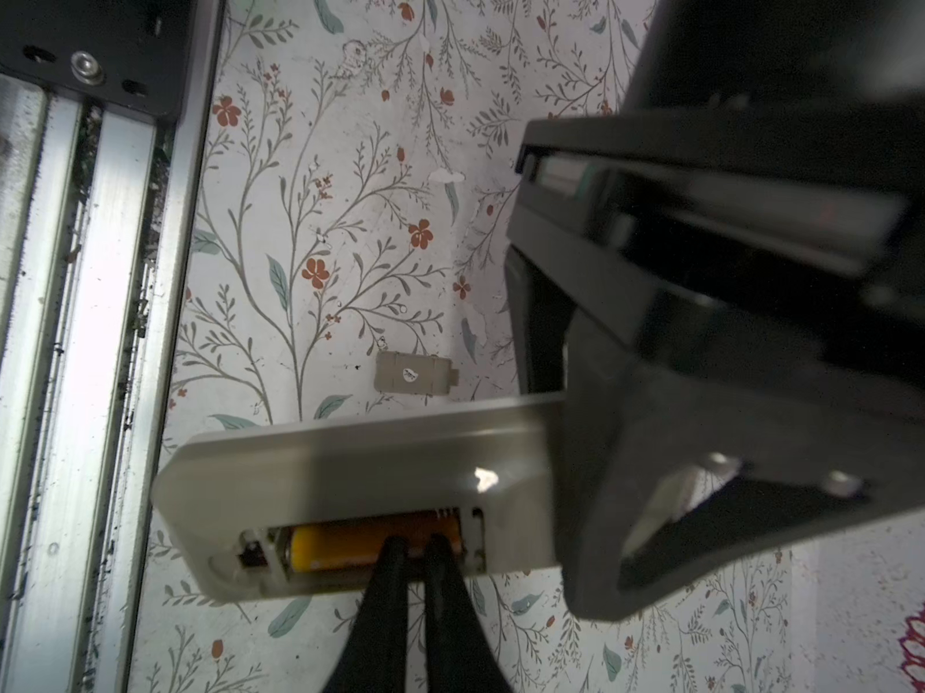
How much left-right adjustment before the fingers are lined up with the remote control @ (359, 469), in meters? About 0.011 meters to the left.
